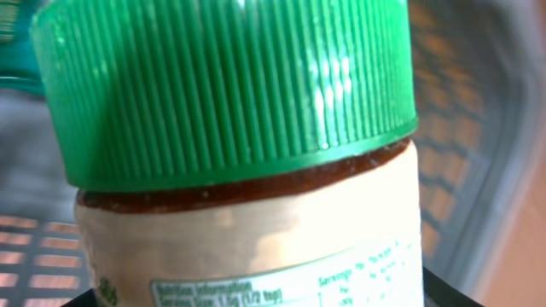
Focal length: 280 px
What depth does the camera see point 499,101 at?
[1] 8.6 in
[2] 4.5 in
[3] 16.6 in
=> [1] 8.6 in
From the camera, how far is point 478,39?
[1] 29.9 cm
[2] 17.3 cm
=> [2] 17.3 cm
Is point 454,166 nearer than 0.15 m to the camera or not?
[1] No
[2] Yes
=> [1] No
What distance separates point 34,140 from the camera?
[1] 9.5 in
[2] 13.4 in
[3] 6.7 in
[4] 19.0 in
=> [1] 9.5 in
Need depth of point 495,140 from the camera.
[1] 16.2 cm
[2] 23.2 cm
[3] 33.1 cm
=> [2] 23.2 cm
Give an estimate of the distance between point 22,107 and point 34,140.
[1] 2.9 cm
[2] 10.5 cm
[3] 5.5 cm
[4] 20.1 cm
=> [1] 2.9 cm
